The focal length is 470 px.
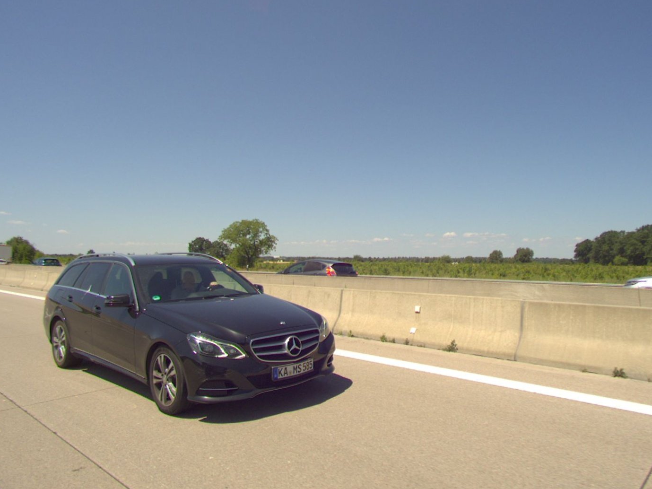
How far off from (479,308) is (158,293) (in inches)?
194

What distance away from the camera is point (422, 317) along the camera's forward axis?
763cm

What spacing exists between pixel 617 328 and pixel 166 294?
6389mm

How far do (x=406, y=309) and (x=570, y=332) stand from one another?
262 centimetres

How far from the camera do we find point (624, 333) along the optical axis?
5573 millimetres

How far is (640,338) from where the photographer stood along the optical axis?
543 centimetres

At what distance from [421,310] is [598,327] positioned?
8.77 ft

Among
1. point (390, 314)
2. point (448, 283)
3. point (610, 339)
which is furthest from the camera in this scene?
point (448, 283)

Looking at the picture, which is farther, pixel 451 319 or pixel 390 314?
pixel 390 314

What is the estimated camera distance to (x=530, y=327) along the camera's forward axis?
20.7 feet

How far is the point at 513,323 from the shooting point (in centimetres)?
655

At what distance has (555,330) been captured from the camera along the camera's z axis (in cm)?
612

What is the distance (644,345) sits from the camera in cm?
537

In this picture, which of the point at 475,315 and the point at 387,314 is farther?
the point at 387,314

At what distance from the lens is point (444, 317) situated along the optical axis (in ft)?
24.1

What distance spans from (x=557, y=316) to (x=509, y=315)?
2.12 ft

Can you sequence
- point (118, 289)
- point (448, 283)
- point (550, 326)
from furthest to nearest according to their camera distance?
point (448, 283) → point (118, 289) → point (550, 326)

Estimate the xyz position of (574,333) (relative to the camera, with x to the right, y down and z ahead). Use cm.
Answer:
(325, 112, 596)

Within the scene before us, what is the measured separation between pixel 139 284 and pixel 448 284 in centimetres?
601

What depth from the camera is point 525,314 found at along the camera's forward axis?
6.41 metres

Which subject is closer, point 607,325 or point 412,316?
point 607,325

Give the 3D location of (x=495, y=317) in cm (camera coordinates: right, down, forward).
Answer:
(247, 103, 673)

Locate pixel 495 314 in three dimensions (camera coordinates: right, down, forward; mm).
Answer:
(2479, 990, 6744)
